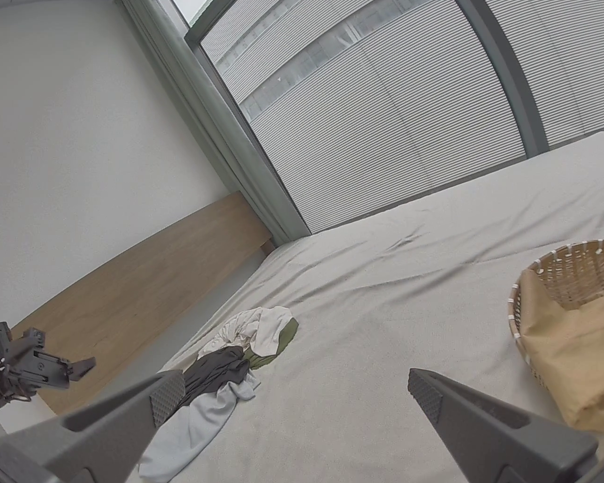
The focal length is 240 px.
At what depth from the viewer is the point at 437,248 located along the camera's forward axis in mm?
638

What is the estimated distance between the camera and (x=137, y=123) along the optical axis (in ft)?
3.89

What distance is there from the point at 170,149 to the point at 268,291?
3.531 feet

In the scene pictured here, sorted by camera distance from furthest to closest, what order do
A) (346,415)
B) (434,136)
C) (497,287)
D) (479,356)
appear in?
(434,136), (497,287), (346,415), (479,356)

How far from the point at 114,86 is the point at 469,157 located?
202.4 centimetres

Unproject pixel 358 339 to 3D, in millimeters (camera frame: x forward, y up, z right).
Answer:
(500, -212, 125)

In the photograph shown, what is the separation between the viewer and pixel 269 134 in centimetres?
145.2

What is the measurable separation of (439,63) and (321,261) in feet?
3.59

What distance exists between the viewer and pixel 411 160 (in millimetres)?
1153

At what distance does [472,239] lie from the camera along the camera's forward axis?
1.887 feet

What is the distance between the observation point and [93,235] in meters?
0.88

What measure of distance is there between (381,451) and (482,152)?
127.3 cm

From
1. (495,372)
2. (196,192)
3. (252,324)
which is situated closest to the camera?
(495,372)

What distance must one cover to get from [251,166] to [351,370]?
126.2 cm

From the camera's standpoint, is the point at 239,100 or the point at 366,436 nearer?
the point at 366,436

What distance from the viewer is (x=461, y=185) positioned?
3.108 ft

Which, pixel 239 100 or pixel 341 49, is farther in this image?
pixel 239 100

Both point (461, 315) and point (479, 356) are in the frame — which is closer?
point (479, 356)

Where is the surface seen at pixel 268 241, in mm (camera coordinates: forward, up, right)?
(1640, -1, -230)

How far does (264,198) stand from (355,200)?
0.56m

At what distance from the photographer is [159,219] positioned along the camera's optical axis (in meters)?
1.17

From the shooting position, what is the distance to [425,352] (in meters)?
0.38

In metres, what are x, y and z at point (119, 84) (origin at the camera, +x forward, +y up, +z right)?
(1.119, 0.991, -1.118)
